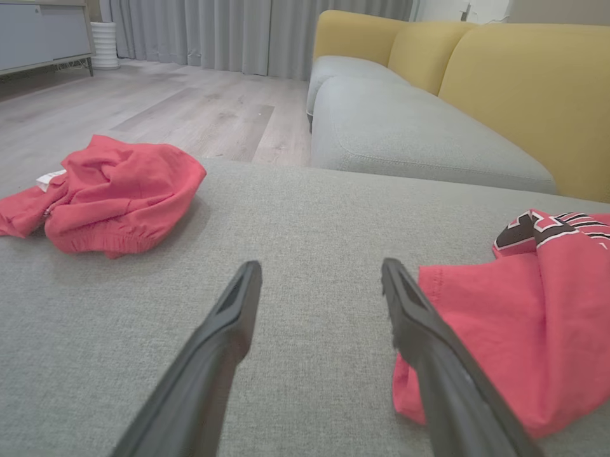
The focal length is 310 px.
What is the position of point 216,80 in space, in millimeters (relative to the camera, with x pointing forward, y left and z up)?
(2973, 825, 1382)

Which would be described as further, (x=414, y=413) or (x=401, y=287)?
(x=414, y=413)

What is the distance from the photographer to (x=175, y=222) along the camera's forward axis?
267 millimetres

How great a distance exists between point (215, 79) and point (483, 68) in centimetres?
253.0

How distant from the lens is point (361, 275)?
0.869 feet

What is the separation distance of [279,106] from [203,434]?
8.186 ft

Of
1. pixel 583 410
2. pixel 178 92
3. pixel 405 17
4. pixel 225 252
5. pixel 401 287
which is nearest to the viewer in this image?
pixel 401 287

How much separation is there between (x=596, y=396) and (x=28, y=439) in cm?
32.0

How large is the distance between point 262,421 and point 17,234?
0.886ft

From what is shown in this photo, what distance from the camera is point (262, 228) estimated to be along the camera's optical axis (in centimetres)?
31.3

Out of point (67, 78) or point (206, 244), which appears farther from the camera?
point (67, 78)

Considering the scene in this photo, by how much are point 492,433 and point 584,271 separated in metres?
0.226

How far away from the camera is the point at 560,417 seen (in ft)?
0.517

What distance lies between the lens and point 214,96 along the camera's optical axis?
2.447 metres

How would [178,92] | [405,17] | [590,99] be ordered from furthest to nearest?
1. [405,17]
2. [178,92]
3. [590,99]

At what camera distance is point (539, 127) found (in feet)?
2.785

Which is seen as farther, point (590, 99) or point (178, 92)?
point (178, 92)

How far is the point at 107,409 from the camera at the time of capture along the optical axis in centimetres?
16.8

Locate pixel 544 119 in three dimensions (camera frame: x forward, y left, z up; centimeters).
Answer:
(83.1, -67.0, 30.9)

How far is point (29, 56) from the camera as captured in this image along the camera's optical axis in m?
1.979

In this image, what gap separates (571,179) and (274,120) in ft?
5.436

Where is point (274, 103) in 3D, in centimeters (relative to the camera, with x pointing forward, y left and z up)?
(241.3, 22.7, 95.3)

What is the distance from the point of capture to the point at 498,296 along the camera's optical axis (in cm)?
21.2
